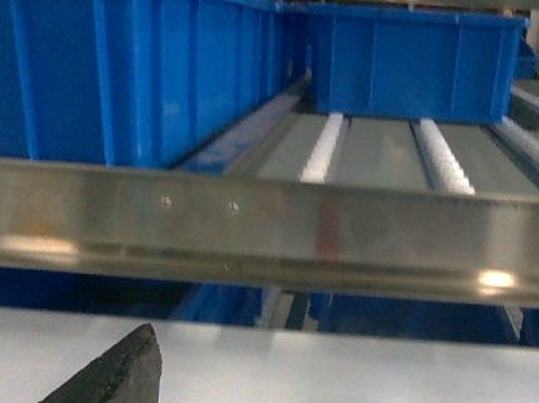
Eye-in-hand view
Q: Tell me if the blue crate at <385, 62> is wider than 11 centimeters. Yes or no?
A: Yes
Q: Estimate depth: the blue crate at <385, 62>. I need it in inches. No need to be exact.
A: 36 inches
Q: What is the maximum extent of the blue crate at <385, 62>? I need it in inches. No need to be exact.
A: 13 inches
